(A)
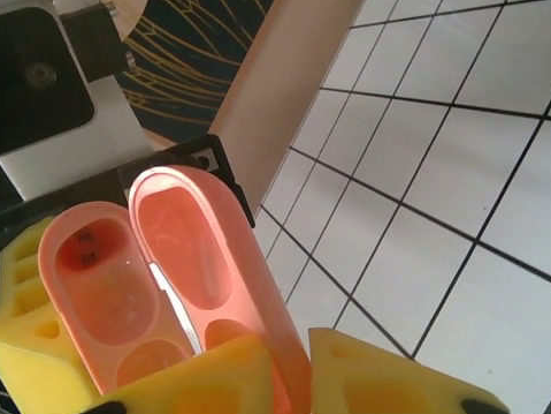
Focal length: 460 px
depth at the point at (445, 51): 44.4 cm
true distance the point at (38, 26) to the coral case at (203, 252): 9.5 cm
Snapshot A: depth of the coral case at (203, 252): 9.0 cm
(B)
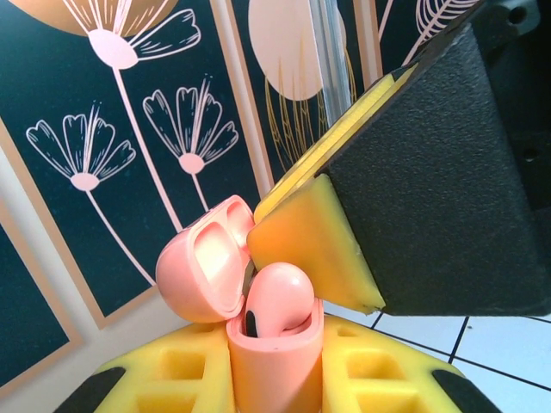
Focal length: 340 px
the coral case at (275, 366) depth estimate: 6.6 cm
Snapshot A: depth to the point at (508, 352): 27.8 cm
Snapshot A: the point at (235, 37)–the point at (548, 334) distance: 58.8 cm
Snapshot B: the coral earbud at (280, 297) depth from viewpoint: 7.3 cm
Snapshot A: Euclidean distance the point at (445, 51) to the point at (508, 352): 29.6 cm
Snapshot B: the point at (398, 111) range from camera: 6.2 cm
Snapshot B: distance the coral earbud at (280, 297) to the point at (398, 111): 4.4 cm
